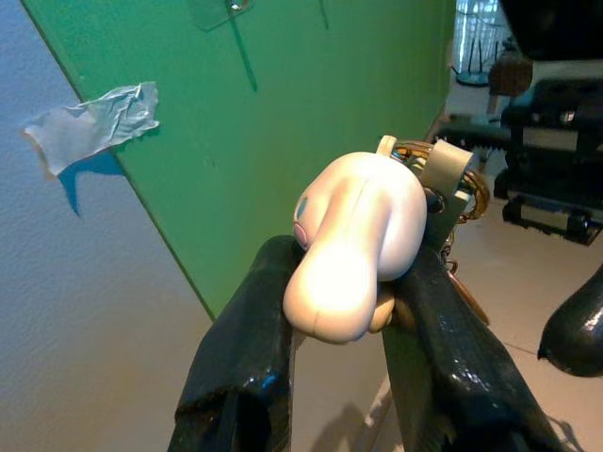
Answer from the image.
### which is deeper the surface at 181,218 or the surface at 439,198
The surface at 181,218.

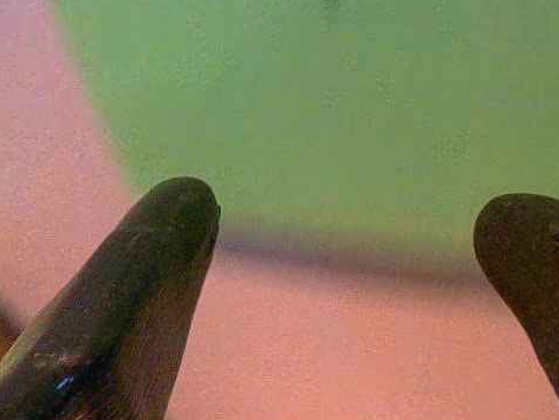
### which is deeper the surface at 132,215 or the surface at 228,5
The surface at 228,5.

